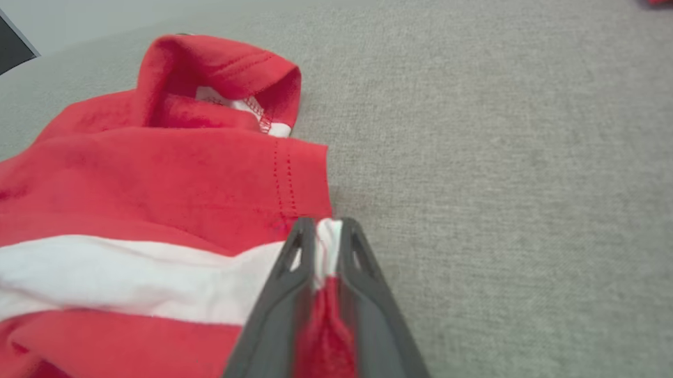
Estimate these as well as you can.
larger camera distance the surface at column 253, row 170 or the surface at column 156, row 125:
The surface at column 156, row 125
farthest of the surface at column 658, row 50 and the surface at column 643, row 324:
The surface at column 658, row 50
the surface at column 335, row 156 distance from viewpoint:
6.3 inches
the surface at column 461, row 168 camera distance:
5.5 inches
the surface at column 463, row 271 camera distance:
4.5 inches
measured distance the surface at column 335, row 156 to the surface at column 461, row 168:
2.2 inches
